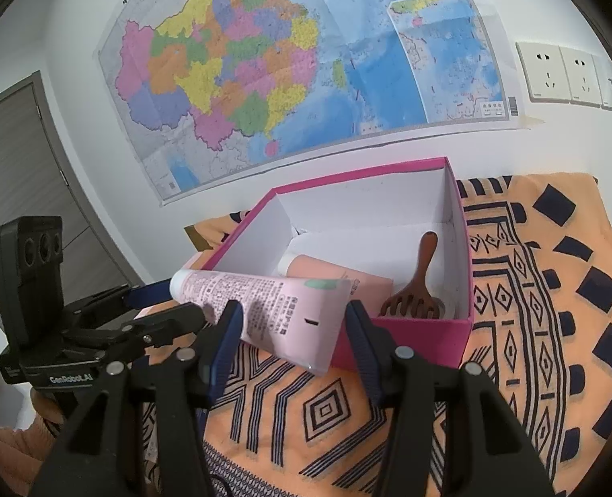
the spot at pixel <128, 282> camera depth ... 1203 mm
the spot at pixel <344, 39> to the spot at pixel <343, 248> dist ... 322 mm
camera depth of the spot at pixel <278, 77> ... 331 mm
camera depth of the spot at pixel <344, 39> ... 253 mm
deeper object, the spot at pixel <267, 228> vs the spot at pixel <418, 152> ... the spot at pixel <267, 228>
